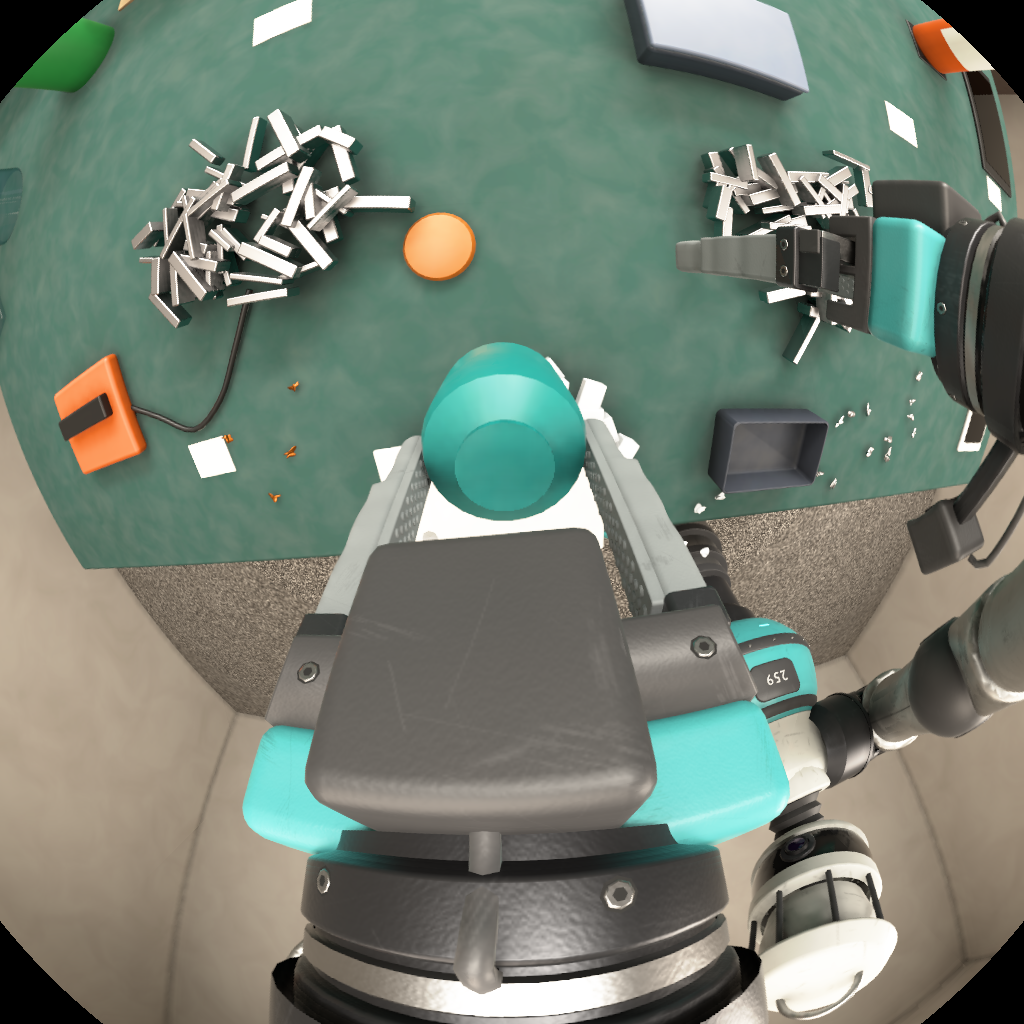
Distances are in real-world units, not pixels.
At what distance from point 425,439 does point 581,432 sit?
0.056 metres

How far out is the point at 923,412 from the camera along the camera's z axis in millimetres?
384

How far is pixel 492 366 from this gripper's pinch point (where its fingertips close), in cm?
4.2

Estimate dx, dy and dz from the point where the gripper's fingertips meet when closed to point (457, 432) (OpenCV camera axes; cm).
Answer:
(-1.5, 0.2, -3.6)

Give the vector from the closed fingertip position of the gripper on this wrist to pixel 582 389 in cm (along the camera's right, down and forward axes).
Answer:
(6.9, -8.5, 18.6)

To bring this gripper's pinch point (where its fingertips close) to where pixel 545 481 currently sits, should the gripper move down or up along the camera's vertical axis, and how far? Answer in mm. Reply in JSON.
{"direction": "down", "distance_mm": 18}

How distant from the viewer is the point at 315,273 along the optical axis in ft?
1.006

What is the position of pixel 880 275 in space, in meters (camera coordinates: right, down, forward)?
(0.106, -0.068, 0.063)

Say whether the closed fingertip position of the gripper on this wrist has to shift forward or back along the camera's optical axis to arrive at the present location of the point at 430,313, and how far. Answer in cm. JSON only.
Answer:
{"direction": "forward", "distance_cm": 17.5}

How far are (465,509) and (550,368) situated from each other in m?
0.068

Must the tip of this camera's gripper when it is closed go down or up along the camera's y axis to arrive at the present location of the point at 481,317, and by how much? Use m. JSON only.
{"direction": "up", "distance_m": 0.157}

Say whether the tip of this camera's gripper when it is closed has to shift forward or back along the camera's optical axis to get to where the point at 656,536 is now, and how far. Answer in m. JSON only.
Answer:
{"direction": "back", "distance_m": 0.071}

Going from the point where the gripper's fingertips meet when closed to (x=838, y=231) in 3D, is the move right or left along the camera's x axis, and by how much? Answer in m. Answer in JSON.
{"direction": "right", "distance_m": 0.108}

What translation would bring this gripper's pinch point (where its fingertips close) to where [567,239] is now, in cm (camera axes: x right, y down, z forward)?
(5.5, -22.4, 13.8)

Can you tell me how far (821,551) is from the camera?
156.1cm

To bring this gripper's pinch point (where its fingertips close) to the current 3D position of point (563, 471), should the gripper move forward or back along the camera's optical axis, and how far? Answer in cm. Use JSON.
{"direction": "back", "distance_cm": 2.5}

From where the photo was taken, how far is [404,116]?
223mm

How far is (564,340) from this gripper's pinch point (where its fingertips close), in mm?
245

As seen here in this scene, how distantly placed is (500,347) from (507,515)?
0.242ft

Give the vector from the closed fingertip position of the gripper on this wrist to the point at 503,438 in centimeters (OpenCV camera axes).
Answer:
(0.0, 0.5, -4.0)
